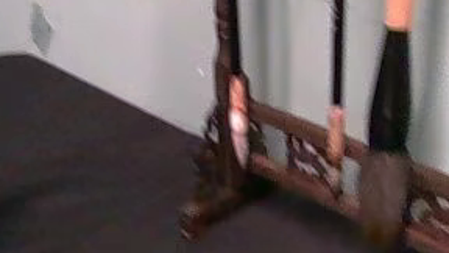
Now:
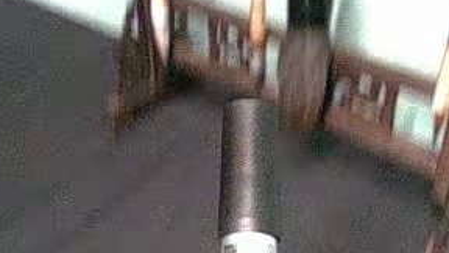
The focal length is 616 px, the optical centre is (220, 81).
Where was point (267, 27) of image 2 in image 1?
[346, 142]
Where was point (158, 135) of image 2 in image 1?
[234, 241]
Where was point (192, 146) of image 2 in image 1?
out of view
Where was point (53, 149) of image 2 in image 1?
[133, 252]
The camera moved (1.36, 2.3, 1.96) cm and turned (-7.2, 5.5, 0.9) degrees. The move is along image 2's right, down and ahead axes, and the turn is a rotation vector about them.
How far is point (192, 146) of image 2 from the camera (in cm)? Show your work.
Same point in image 1: out of view, so can't triangulate
Depth ≈ 45.6 cm
